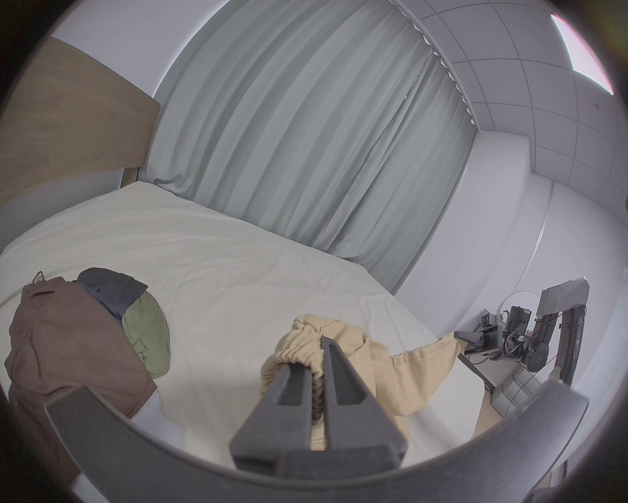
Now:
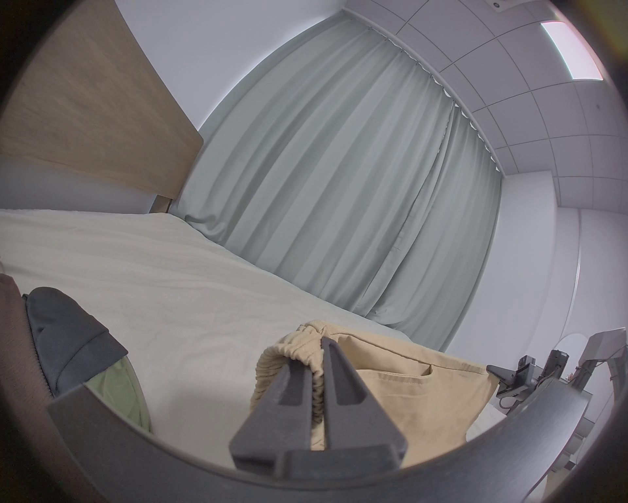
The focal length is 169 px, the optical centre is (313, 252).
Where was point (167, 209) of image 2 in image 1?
[136, 177]
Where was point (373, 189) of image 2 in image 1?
[331, 134]
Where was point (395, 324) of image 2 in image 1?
[354, 257]
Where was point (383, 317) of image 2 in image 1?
[342, 251]
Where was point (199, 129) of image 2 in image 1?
[154, 95]
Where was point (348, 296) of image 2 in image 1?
[310, 233]
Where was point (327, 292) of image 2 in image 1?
[291, 230]
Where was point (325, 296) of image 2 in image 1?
[289, 234]
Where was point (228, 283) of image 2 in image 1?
[201, 233]
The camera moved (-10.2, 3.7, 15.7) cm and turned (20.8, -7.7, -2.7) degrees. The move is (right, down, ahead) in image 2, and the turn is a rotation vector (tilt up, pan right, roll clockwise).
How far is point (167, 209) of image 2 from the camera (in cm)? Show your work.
In image 1: (136, 177)
Lens distortion: too large to triangulate
Estimated depth ≈ 75.9 cm
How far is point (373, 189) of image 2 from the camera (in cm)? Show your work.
In image 1: (331, 134)
Lens distortion: too large to triangulate
Estimated depth ≈ 107.9 cm
